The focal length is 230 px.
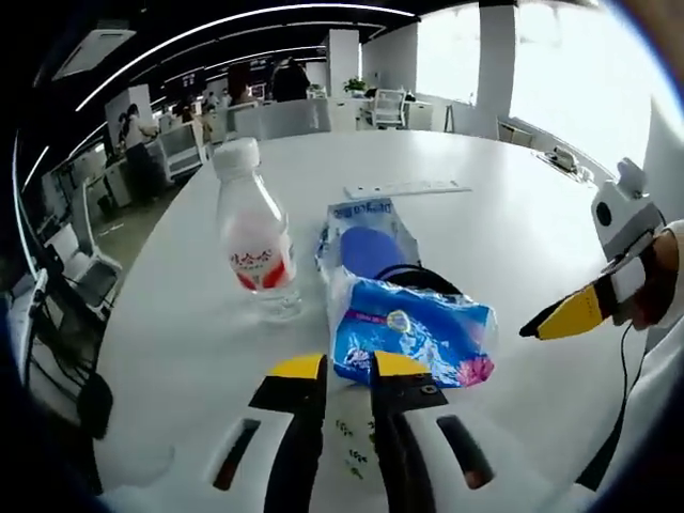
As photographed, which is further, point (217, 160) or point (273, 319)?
point (273, 319)

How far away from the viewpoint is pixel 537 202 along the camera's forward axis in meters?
0.446

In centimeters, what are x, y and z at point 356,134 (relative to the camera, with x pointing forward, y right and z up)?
(82.3, 3.1, 48.4)

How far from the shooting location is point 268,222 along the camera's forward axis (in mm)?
150

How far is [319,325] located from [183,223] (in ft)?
1.220

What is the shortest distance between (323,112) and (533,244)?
0.964 metres

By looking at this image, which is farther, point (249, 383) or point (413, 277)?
point (413, 277)

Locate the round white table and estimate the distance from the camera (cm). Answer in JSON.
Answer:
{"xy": [513, 235], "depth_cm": 33.3}

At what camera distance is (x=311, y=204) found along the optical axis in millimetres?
397

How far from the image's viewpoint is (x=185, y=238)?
0.335 metres

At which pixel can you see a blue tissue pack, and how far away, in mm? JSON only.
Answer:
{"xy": [412, 333], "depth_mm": 150}

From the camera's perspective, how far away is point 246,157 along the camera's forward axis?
11.9cm

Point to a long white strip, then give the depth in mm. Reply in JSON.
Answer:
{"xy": [407, 189], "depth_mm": 441}

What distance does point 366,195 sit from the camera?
16.49 inches

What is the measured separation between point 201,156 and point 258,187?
2.429m

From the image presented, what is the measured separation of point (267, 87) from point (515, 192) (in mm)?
3248

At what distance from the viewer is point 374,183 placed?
46.2cm

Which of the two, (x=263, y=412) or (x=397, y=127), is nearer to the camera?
(x=263, y=412)

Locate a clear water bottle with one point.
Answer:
(254,237)

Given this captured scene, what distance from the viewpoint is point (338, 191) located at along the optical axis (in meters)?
0.433

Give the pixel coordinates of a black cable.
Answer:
(425, 279)

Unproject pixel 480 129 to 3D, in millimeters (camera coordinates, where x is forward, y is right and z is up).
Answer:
(1162, 887, 835)
